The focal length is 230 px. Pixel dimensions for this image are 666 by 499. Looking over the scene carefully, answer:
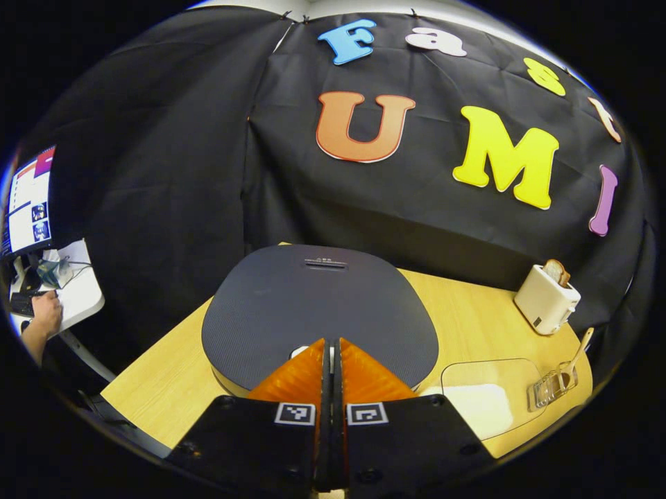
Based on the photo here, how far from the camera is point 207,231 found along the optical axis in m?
0.74

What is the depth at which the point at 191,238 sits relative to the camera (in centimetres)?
70.9

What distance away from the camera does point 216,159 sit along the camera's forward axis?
0.65 m

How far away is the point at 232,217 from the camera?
2.607 feet

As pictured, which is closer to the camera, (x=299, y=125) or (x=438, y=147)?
(x=438, y=147)

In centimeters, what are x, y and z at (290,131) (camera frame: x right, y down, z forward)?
(-14.4, -44.9, 62.7)

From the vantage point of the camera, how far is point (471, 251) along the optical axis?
56.3cm

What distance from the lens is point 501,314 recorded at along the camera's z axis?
0.44 m

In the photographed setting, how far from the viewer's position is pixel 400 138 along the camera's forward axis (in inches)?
20.93

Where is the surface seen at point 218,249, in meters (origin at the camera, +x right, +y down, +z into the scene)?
(-0.466, -0.002, 0.806)

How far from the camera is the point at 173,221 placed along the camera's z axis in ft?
2.07

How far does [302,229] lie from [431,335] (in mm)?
668

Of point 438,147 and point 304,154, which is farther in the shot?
point 304,154

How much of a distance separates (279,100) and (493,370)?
1056mm

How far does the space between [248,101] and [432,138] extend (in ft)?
2.22

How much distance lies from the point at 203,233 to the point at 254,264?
2.185ft

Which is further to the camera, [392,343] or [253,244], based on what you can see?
[253,244]
